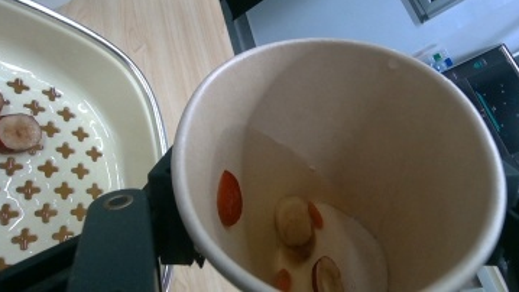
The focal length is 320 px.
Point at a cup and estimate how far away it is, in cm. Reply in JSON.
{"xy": [347, 162], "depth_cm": 12.2}
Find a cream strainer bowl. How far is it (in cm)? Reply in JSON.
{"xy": [94, 90], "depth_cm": 15.5}
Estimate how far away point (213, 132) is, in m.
0.085
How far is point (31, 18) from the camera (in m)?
0.130
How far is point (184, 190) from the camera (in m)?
0.064
